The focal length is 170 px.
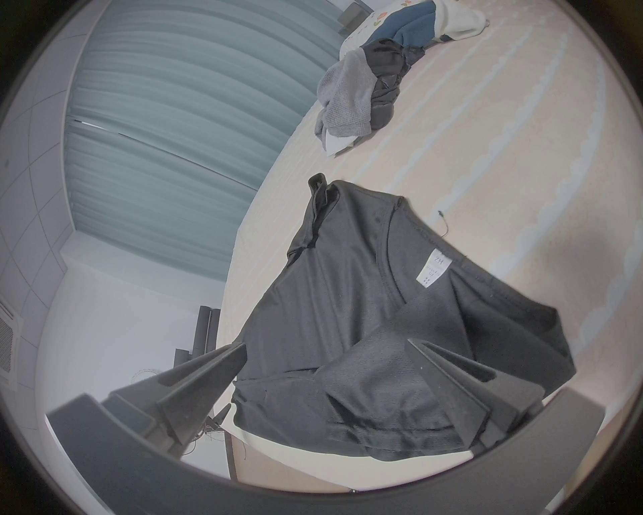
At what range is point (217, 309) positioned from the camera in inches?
82.62

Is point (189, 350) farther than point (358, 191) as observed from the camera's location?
Yes

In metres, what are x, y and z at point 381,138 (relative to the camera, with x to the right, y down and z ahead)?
(0.099, -0.192, 0.239)

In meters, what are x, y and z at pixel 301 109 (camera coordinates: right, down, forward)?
(-0.151, -1.174, 1.117)

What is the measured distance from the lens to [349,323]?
0.178 m

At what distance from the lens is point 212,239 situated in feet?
6.110

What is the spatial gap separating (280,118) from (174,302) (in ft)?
7.982

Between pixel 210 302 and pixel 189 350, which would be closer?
pixel 189 350

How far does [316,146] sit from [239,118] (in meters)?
1.151

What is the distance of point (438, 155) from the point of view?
0.153 meters

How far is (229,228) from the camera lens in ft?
5.926

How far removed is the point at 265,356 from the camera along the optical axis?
32.2cm

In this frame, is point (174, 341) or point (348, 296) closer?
point (348, 296)

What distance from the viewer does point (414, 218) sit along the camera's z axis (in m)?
0.160

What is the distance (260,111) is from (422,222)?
60.83 inches

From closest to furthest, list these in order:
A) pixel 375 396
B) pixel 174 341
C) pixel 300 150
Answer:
1. pixel 375 396
2. pixel 300 150
3. pixel 174 341

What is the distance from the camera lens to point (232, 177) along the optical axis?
1.415 metres

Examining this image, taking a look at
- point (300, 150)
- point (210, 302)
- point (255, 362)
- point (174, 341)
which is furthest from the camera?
point (210, 302)

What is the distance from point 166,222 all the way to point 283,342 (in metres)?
2.128

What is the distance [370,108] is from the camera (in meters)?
0.222

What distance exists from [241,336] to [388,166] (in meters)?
0.569

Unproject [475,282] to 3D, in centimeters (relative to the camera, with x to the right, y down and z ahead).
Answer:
(11.5, 1.9, 10.1)

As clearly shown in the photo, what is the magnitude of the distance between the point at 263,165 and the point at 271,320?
1.479 meters
